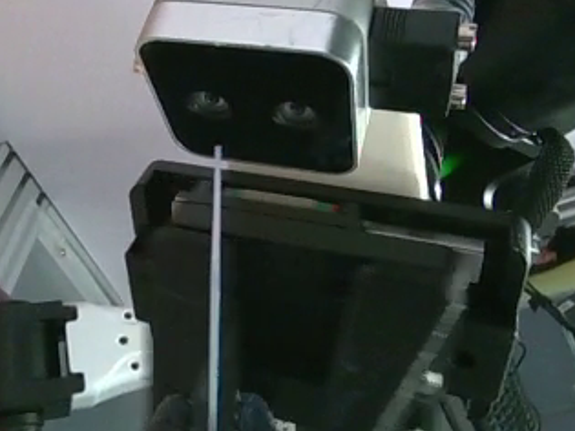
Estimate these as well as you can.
Q1. Estimate how far from the lens the point at <373, 243> is. Use inches.
A1. Its depth is about 6.3 inches.

Q2. distance from camera to the point at <114, 101>? Use inches.
A2. 27.8 inches from the camera.

Q3. Tell me which of the point at <163, 137> and the point at <90, 357> is more distant from the lens.
A3. The point at <163, 137> is more distant.

Q4. What is the distance between the camera and the point at <460, 294>? Use inches.
A4. The camera is 6.1 inches from the point at <460, 294>.

Q5. Along the viewing direction, how far away is the point at <415, 240>? Use inches.
A5. 6.3 inches.

Q6. In this picture, how far from the camera is the point at <367, 302>? Use inches.
A6. About 6.1 inches from the camera.

Q7. I need the actual distance from the point at <90, 357> to the point at <415, 240>, not the on-screen one. Use inches.
A7. Around 13.8 inches, point to point.

Q8. The point at <367, 302> is how far from the point at <114, 101>? Use inches.
A8. Close to 23.6 inches.

